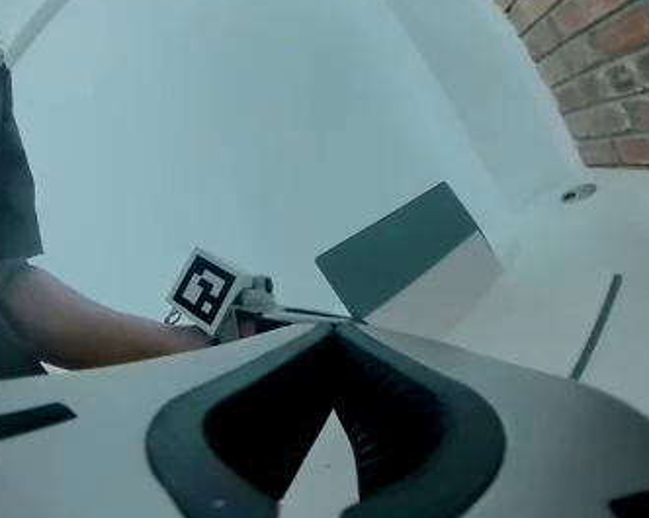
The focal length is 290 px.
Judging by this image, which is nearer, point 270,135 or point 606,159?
point 606,159

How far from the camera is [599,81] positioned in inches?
11.74

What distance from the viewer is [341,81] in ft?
2.106

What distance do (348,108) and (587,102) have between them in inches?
20.42

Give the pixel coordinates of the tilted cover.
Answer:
(399, 247)

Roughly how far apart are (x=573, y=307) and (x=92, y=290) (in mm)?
1313

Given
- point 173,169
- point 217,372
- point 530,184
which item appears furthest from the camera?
point 173,169

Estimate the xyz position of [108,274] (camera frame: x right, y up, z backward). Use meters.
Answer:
(-0.748, -0.085, -0.931)

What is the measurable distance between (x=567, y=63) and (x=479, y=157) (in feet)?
0.792

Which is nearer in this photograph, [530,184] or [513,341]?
[513,341]

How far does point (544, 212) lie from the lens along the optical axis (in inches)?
17.55

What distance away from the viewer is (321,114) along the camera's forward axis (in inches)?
26.58

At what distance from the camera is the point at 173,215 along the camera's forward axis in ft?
2.696

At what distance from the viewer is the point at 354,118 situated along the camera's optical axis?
665 mm

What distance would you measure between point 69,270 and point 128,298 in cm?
32.3

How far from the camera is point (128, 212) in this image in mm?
848

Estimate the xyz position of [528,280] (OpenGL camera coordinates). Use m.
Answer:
(0.255, -0.037, -0.333)

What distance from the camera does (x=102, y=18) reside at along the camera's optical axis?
2.214 feet
